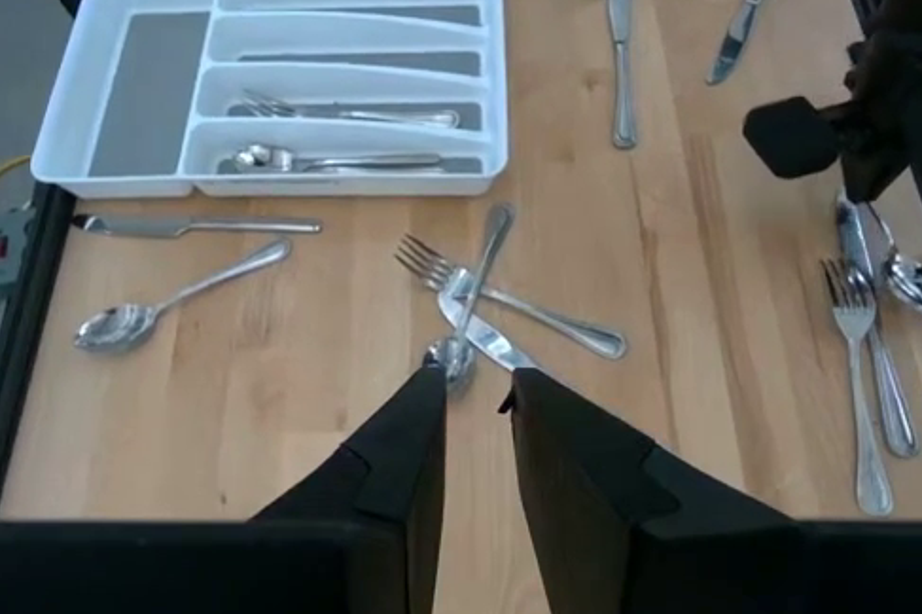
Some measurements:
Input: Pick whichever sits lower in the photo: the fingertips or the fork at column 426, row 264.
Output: In the photo, the fingertips appear lower than the fork at column 426, row 264.
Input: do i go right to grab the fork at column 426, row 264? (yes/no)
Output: no
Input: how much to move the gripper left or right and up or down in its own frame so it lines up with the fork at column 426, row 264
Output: You'd move 14 millimetres left and 94 millimetres down.
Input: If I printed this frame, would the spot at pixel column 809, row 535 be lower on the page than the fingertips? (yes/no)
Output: Yes.
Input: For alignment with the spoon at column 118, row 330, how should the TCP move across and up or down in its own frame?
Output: Shift 252 millimetres left and 135 millimetres down.
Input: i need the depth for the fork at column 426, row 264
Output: It's roughly 496 millimetres from the lens.
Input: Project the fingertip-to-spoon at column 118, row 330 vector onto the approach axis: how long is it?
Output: Still 336 millimetres.
